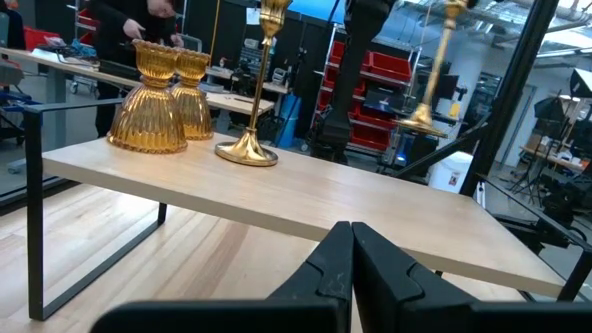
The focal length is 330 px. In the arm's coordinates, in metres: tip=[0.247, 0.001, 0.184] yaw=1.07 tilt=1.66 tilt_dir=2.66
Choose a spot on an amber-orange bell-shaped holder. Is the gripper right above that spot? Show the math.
Amber-orange bell-shaped holder: pixel (147, 128)
Spot straight below the gripper: below the picture
Error right in the picture: about -0.166 m
Error up in the picture: about 0.186 m
Picture right, in the arm's axes = (cos(yaw), sin(yaw)) = (cos(1.07), sin(1.07)) = (0.480, 0.877)
Picture up, in the arm's axes = (-sin(yaw), cos(yaw)) = (-0.877, 0.480)
Move = error right * picture right + error up * picture up = -0.166 * (0.480, 0.877) + 0.186 * (-0.877, 0.480) = (-0.243, -0.056) m
Goal = tip + move = (0.247, 0.001) + (-0.243, -0.056) = (0.004, -0.055) m
Distance to move = sqrt((-0.243)^2 + (-0.056)^2) = 0.249 m
Lined up (within 0.02 m)? 0.249 >= 0.02, so no
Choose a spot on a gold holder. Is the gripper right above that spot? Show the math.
Gold holder: pixel (192, 63)
Spot straight below the gripper: below the picture
Error right in the picture: about -0.167 m
Error up in the picture: about 0.265 m
Picture right, in the arm's axes = (cos(yaw), sin(yaw)) = (cos(1.07), sin(1.07)) = (0.480, 0.877)
Picture up, in the arm's axes = (-sin(yaw), cos(yaw)) = (-0.877, 0.480)
Move = error right * picture right + error up * picture up = -0.167 * (0.480, 0.877) + 0.265 * (-0.877, 0.480) = (-0.313, -0.019) m
Goal = tip + move = (0.247, 0.001) + (-0.313, -0.019) = (-0.066, -0.018) m
Distance to move = sqrt((-0.313)^2 + (-0.019)^2) = 0.314 m
Lined up (within 0.02 m)? 0.314 >= 0.02, so no
